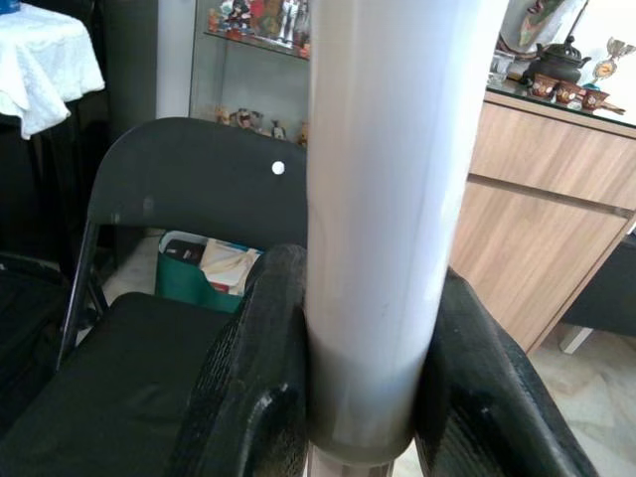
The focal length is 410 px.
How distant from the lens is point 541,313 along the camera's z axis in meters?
1.088

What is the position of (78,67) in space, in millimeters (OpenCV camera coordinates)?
(-500, -359, 802)

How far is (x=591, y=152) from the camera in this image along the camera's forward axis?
84.6cm

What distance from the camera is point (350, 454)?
0.233 ft

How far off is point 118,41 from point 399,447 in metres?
1.135

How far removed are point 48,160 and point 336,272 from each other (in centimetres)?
99.5

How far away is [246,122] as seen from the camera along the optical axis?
1267mm

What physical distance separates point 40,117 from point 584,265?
1243mm

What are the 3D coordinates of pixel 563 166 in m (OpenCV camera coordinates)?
(0.530, -0.167, 0.864)

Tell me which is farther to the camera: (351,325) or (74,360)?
(74,360)

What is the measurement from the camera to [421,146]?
0.056 metres

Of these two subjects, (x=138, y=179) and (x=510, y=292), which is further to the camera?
(x=510, y=292)

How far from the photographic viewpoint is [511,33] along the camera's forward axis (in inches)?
39.90

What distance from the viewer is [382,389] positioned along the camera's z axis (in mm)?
64

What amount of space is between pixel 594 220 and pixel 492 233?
237mm

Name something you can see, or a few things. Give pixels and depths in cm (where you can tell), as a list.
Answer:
- black folding chair (190,189)
- wooden cabinet (548,189): 89.2 cm

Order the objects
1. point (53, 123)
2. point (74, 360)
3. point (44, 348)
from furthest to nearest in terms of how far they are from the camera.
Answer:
point (44, 348) → point (53, 123) → point (74, 360)

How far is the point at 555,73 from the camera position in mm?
869
